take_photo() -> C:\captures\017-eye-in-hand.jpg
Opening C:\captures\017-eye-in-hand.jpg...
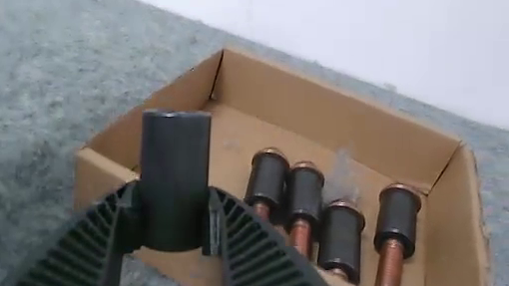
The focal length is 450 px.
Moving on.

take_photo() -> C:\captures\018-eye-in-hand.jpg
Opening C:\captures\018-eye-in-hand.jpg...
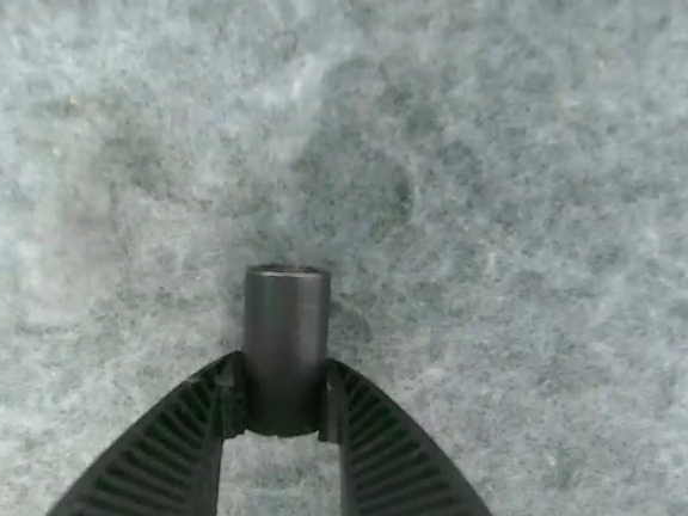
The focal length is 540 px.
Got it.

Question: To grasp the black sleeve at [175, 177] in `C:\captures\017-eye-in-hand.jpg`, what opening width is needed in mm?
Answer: 18 millimeters

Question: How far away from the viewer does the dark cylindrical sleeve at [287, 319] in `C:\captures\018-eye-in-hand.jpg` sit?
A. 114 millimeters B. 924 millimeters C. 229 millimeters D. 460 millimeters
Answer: A

